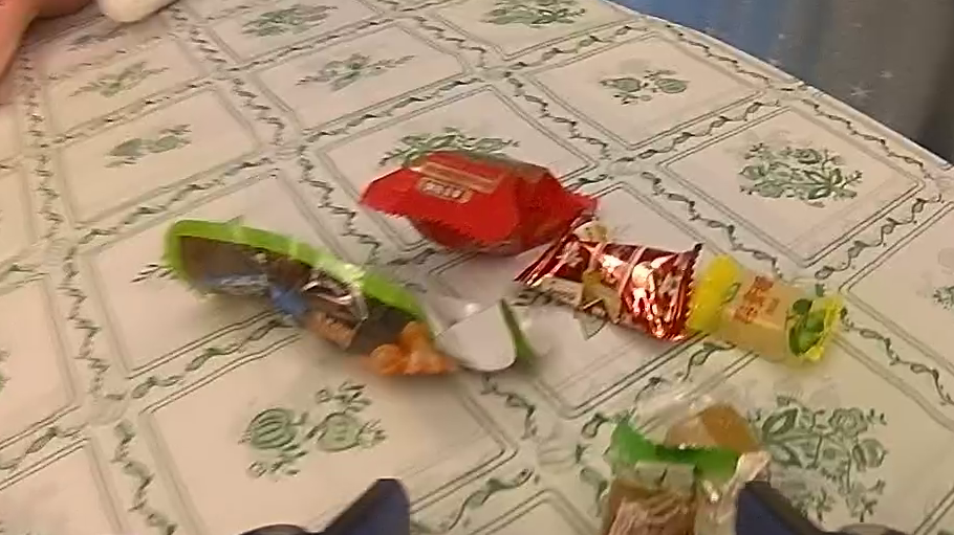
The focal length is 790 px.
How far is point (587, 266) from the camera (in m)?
0.234
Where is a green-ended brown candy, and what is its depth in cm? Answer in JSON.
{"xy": [653, 524], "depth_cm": 16.8}
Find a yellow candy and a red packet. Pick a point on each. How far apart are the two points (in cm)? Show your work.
Yellow candy: pixel (768, 314), depth ≈ 22.2 cm
Red packet: pixel (480, 201), depth ≈ 22.0 cm
Gap across the image ≈ 8.9 cm
Depth gap = 22.2 - 22.0 = 0.2 cm
Distance = √(gap across the image² + depth gap²) = √(8.9² + 0.2²) = 8.9 cm
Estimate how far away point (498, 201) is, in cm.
21.9
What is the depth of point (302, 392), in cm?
21.0
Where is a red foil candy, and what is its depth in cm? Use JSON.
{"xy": [622, 283], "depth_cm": 22.8}
